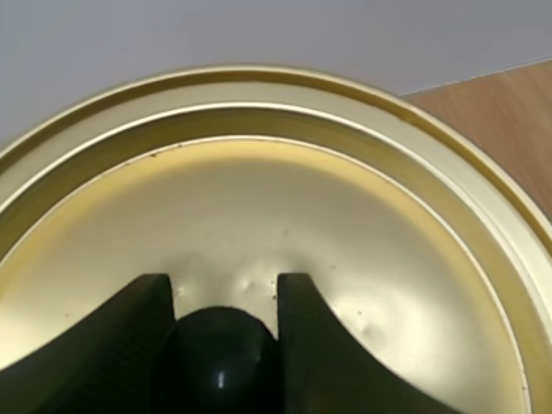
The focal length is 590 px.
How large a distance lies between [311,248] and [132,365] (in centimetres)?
6.6

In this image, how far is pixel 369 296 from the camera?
15.0cm

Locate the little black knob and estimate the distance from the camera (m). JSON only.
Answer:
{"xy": [225, 386], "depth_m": 0.109}

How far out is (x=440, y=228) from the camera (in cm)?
15.2

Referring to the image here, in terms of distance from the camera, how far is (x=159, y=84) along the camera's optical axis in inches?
6.31

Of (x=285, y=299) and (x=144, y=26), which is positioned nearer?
(x=285, y=299)

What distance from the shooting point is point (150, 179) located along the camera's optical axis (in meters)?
0.163

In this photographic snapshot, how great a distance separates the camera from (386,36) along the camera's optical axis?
305mm

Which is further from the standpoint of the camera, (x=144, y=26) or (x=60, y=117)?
(x=144, y=26)

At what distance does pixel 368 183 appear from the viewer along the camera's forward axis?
158 mm

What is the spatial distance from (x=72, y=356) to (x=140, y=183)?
0.081 meters

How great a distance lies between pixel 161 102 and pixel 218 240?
0.041 meters

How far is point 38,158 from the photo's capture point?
6.14 inches

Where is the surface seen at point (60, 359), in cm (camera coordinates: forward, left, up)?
(8.6, 3.1, -2.2)

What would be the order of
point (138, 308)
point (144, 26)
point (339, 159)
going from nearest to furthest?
1. point (138, 308)
2. point (339, 159)
3. point (144, 26)

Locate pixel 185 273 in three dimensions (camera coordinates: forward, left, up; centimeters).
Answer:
(15.4, 2.3, -1.7)

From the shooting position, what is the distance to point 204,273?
15.4cm

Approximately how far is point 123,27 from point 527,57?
222 millimetres

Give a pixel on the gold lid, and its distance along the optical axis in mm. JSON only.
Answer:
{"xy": [249, 200], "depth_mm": 160}
